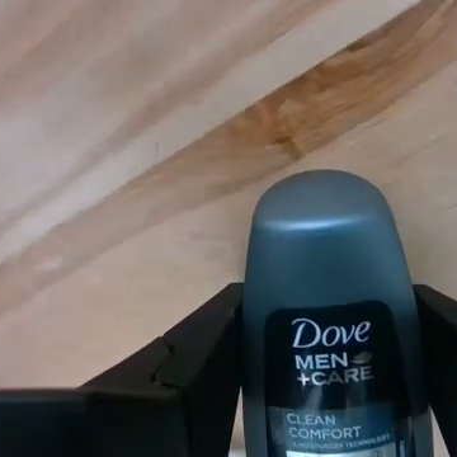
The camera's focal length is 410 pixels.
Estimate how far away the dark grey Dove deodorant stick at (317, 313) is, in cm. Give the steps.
True size ~ 3.6 cm
Edges: (243, 313), (417, 313)
Size in the image = 417 - 243 = 174 px
Depth = focal length * true size / size in the image = 410 * 3.6 / 174 = 8.5 cm
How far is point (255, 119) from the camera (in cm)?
8.7
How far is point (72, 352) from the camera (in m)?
0.132
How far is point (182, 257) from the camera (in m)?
0.108
